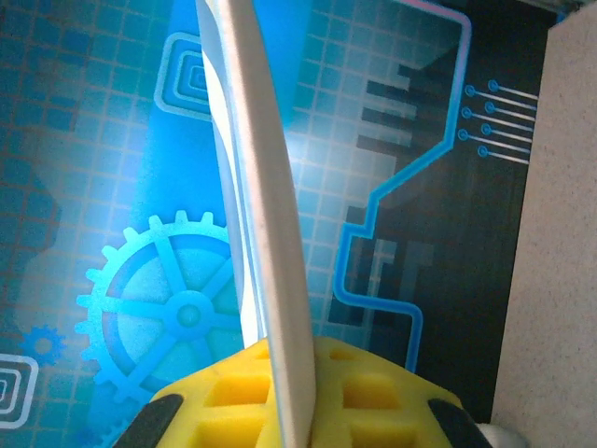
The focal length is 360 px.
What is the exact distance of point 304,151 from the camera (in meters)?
0.531

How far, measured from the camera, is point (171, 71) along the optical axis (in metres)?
0.499

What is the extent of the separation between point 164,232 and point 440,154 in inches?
16.95

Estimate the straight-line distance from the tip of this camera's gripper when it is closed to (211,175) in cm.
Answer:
44.4

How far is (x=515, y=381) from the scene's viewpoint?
0.538 m

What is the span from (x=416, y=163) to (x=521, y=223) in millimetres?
202

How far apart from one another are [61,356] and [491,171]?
0.682 meters

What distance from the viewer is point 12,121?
18.21 inches

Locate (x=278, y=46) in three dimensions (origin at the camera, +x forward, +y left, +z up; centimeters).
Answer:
(52.6, 2.9, 25.8)

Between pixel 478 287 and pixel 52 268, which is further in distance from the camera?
pixel 478 287

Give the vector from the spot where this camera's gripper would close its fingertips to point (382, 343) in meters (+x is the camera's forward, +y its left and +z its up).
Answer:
(0.453, -0.126, -0.146)

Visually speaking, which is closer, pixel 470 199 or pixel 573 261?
pixel 573 261

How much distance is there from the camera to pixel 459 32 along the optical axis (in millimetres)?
577

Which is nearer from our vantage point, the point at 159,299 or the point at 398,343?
the point at 159,299

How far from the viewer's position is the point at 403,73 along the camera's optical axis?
56.0 cm

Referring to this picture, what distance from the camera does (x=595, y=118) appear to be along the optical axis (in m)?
0.492

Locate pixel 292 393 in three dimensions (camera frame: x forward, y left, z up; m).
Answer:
(0.057, 0.001, -0.027)

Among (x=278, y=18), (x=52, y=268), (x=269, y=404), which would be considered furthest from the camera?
(x=278, y=18)

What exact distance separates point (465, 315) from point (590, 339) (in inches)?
6.29

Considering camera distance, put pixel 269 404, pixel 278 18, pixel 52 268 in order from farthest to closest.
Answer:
pixel 278 18 → pixel 52 268 → pixel 269 404

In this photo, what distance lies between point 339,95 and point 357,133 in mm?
62

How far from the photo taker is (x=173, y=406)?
2.37 inches

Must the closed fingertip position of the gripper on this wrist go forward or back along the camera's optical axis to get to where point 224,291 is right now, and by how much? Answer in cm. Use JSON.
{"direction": "forward", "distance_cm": 41.6}

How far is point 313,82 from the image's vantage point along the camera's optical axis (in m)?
0.535

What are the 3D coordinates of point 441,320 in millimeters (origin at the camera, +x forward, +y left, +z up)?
(563, -223, -151)

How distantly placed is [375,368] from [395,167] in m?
0.514

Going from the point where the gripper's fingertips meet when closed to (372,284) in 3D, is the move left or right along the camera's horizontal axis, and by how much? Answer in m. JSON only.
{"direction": "right", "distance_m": 0.110}
